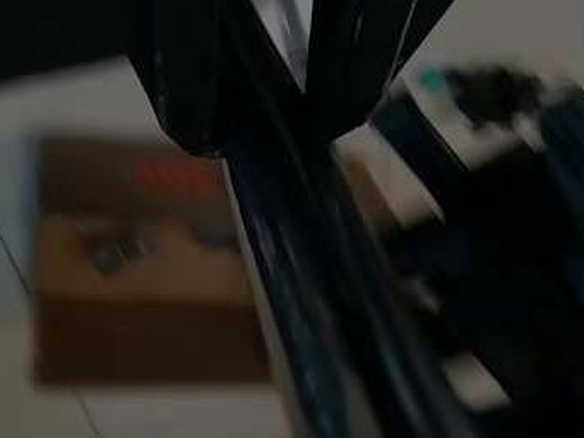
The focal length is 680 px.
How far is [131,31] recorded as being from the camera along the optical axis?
7.5cm

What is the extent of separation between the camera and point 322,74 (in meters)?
0.094

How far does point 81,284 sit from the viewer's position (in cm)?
87.8

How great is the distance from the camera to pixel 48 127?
2.472ft

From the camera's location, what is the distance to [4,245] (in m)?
0.818

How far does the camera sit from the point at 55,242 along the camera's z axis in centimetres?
82.4

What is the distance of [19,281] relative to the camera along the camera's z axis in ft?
2.803

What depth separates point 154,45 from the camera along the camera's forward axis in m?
0.073

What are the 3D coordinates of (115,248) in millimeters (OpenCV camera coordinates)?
(-220, 37, 827)

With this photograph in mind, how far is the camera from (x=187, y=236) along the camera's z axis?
0.878 meters

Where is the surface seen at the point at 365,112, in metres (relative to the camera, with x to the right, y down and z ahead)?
(0.011, -0.016, 0.104)

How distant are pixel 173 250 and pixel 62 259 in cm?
14.5

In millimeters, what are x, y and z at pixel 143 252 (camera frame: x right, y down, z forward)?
(-187, 41, 837)
